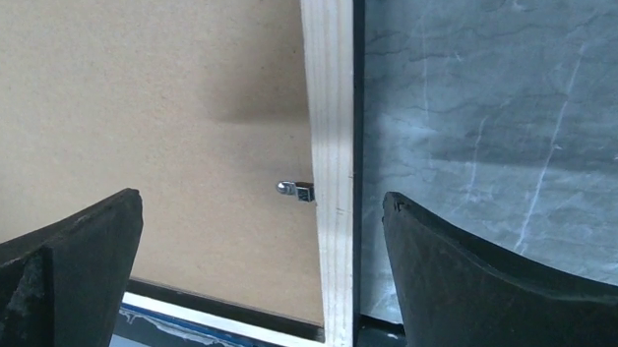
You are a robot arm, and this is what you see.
Figure out whether the brown backing board @ <79, 44> lies left or right of the hand. Reply in plain English.
Compared with the jaws, the brown backing board @ <79, 44> is off to the left.
Estimate the distance between the camera and the brown backing board @ <79, 44>. Roughly is fine. Reply in plain English.
The brown backing board @ <79, 44> appears at a camera distance of 178 millimeters.
Current distance from fingertips to the small metal clip @ <290, 188>? Roughly is fine. Reply in plain English.
The straight-line distance between the gripper tips and the small metal clip @ <290, 188> is 39 millimeters.
